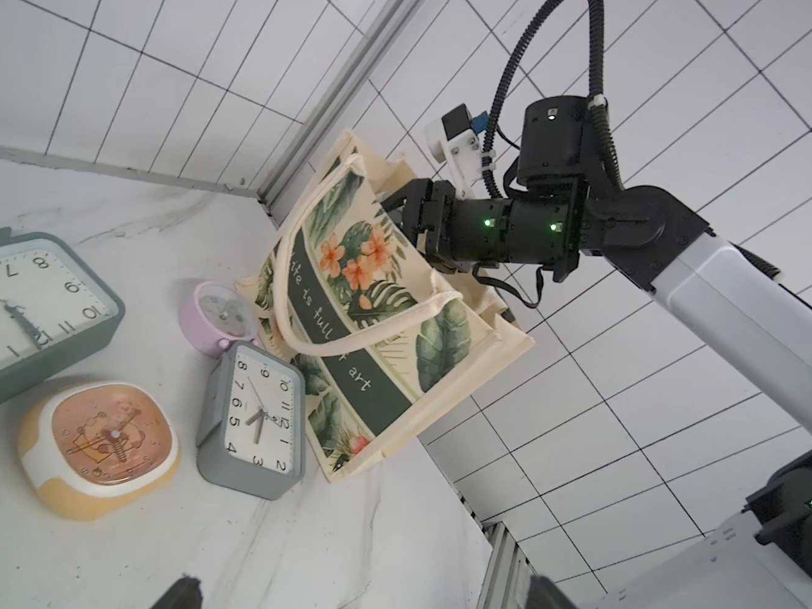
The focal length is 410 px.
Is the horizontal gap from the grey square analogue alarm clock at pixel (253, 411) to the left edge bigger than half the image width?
No.

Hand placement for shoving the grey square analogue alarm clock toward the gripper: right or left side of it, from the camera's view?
Left.

